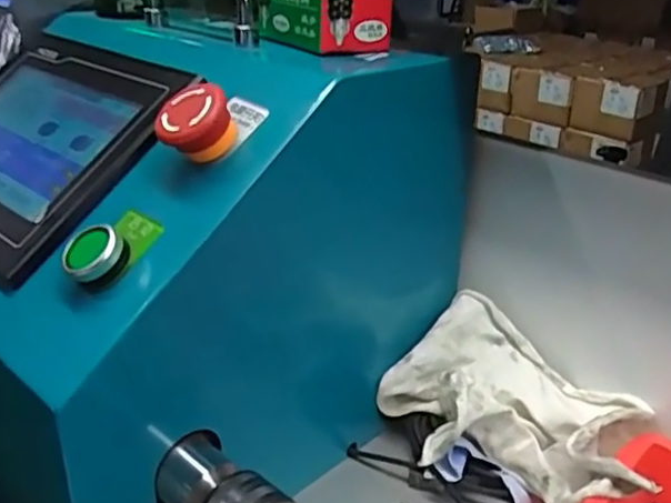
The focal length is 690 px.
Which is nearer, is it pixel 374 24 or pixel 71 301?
pixel 71 301

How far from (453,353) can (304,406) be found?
11.8 cm

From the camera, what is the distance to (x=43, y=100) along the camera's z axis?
458 mm

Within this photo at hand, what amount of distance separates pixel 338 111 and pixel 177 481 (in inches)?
7.93

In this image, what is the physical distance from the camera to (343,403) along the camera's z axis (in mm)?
516

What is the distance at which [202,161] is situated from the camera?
350 millimetres

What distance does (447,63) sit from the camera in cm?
40.6

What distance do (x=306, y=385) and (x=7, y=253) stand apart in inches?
8.89

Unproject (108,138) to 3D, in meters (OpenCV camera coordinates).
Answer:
(-0.128, -0.064, 0.398)

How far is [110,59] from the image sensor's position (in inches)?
17.38

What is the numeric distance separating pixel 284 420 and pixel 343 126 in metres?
0.242

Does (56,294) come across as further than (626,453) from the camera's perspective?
No

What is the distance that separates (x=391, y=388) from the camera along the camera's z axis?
464 millimetres

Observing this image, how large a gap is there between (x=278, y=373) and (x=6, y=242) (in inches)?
8.15

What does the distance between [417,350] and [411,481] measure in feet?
0.275

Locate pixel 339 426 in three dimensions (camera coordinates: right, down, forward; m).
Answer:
(0.003, 0.130, 0.520)

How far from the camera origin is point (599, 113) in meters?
1.923

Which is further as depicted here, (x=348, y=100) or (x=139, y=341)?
(x=139, y=341)

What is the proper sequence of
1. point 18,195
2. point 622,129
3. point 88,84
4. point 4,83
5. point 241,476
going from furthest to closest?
point 622,129, point 4,83, point 88,84, point 18,195, point 241,476

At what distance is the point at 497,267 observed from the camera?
18.97 inches

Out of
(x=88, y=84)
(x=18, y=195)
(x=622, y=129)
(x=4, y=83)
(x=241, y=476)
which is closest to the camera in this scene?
(x=241, y=476)

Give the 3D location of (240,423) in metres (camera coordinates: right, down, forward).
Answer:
(-0.067, 0.123, 0.506)

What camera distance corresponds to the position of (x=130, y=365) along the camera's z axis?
17.82 inches
